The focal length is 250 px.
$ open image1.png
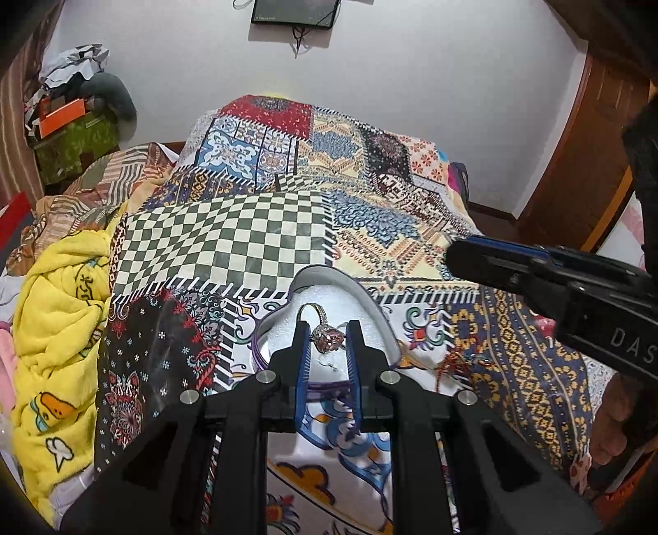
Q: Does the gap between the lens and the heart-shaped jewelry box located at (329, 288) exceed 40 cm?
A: nope
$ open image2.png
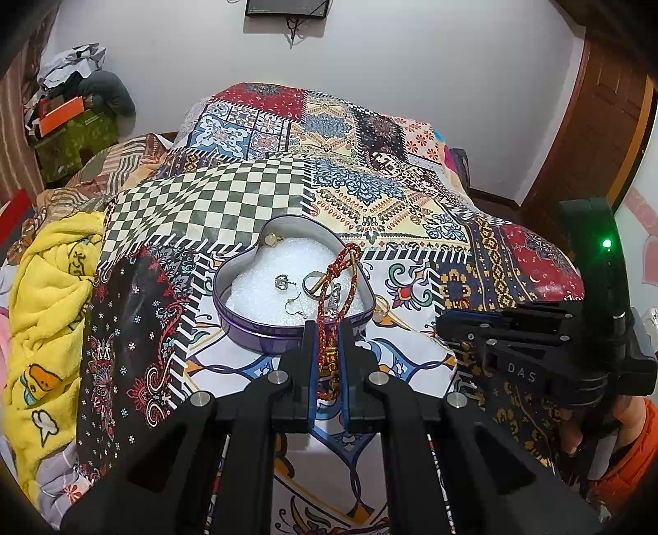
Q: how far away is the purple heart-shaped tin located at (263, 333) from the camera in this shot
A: 13.3 cm
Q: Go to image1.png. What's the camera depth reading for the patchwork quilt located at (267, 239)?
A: 23.4 cm
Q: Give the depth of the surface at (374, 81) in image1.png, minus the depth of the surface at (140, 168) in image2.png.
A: 68.5 cm
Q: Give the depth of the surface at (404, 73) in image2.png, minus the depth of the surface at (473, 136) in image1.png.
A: -26.8 cm
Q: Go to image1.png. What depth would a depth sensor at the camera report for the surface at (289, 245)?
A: 24.0 cm
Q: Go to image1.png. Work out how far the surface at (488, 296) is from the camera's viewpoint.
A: 25.8 cm
